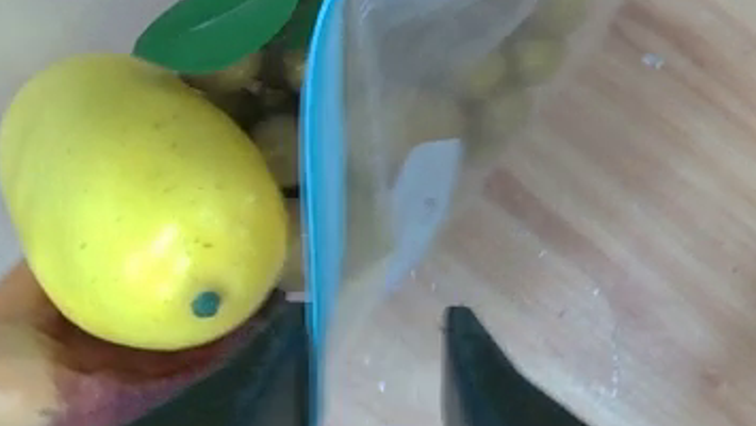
Which way along the image's horizontal axis does the small tan round fruit at x=275, y=137 need to go to meet the yellow fruit at x=143, y=201? Pick left or right.
a: right
b: left
b
Down or up: in the picture, where is the yellow fruit at x=143, y=201 compared with the small tan round fruit at x=275, y=137?
a: up
b: down
b
Does a forward move of 4 centimeters leave the gripper's fingertips short of the small tan round fruit at x=275, y=137?
a: Yes
b: No
a
